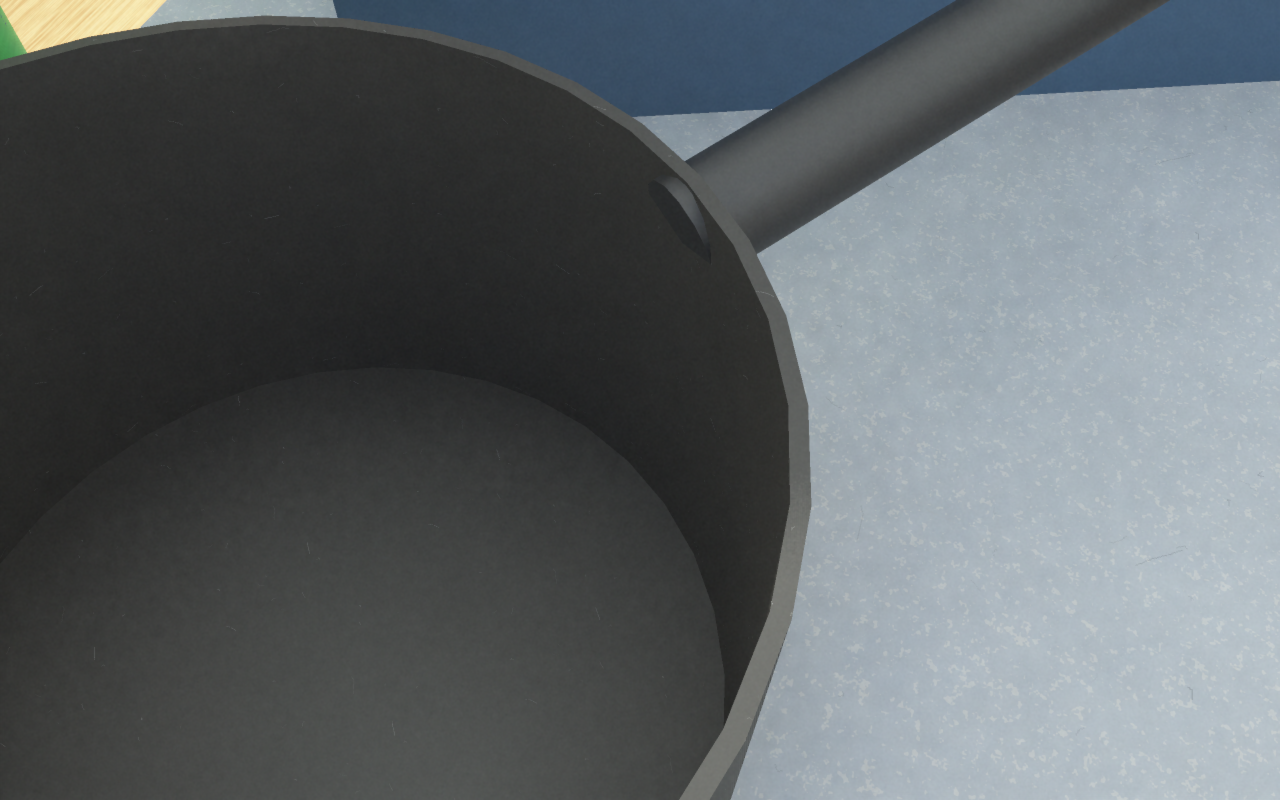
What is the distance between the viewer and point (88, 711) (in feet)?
0.800

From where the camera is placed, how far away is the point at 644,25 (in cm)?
34.1

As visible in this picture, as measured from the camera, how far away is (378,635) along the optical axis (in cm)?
25.4

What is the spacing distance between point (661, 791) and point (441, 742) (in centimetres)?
5.1

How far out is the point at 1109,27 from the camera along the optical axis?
0.203 m

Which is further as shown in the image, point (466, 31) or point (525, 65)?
point (466, 31)

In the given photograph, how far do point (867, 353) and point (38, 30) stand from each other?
1676mm

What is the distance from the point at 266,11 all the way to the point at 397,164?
215 millimetres

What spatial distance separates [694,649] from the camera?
0.252 m

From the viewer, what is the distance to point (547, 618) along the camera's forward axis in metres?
0.257

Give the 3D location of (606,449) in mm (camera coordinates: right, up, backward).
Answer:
(-9, -13, -285)

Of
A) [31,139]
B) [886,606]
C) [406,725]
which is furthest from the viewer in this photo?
[886,606]

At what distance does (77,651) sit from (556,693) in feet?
0.381

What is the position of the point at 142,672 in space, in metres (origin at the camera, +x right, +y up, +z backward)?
(-0.118, -0.065, -0.249)

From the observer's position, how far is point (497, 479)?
11.01 inches

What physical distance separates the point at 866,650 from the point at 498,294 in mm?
126

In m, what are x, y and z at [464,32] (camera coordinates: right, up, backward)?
(-0.056, 0.118, -0.338)

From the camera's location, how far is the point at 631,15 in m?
0.337

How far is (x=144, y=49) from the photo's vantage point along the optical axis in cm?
21.3

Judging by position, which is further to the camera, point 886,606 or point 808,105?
point 886,606

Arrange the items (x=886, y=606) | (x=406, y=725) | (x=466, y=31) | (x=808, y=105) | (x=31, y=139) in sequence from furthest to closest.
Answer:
(x=466, y=31) > (x=886, y=606) > (x=406, y=725) > (x=31, y=139) > (x=808, y=105)
